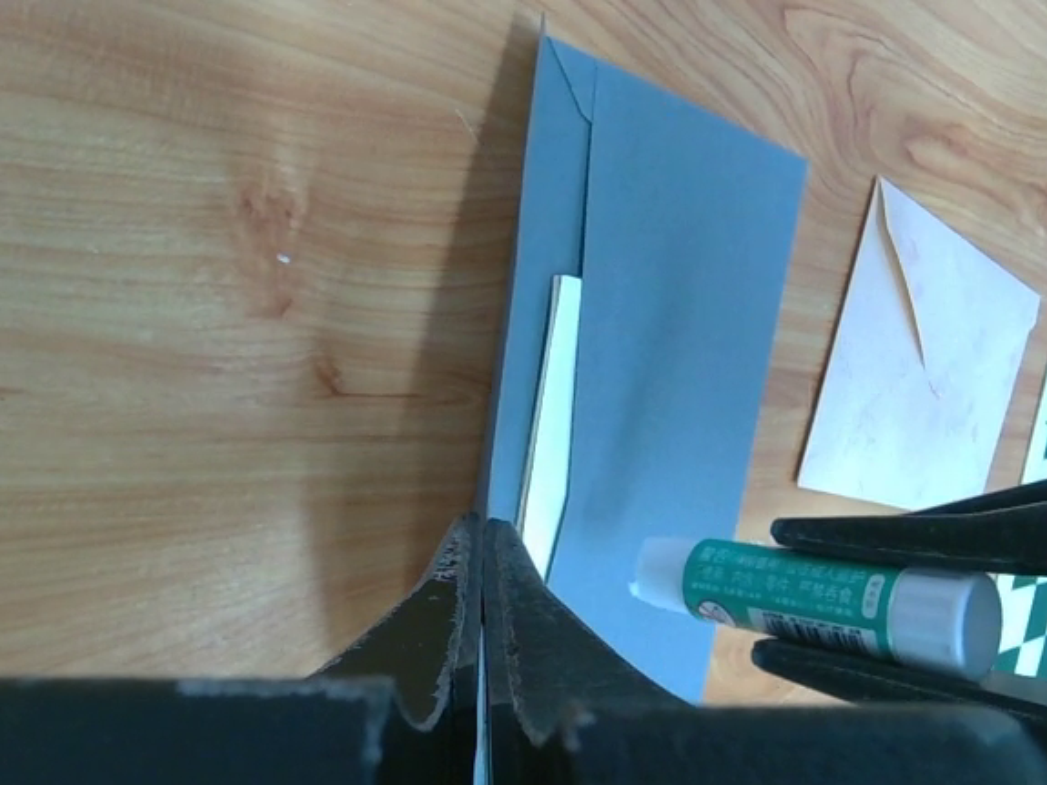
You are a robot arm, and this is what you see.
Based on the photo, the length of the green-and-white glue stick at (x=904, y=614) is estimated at 8cm.
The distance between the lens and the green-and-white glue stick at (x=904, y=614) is 14cm.
